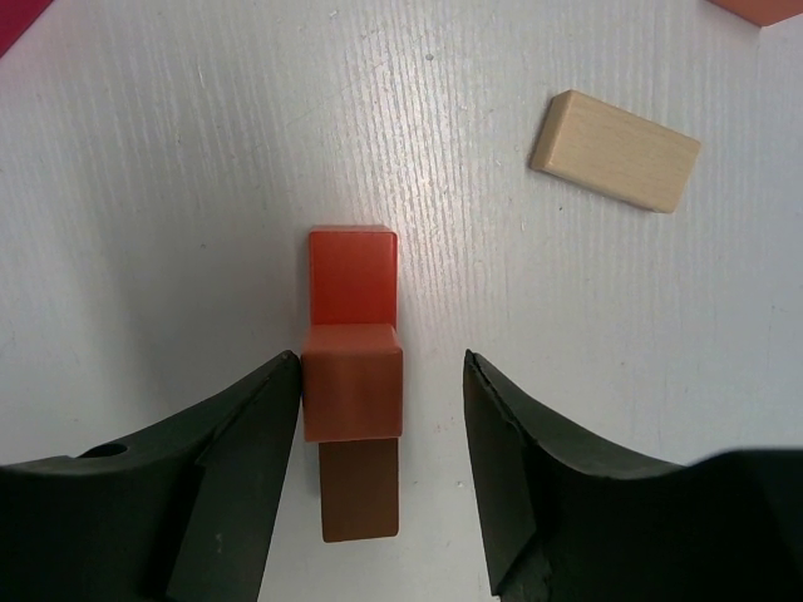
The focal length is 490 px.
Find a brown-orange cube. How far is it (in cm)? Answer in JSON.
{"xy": [353, 363], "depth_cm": 14.2}
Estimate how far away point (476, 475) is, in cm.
12.4
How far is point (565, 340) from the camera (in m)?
0.217
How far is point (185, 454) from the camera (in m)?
0.073
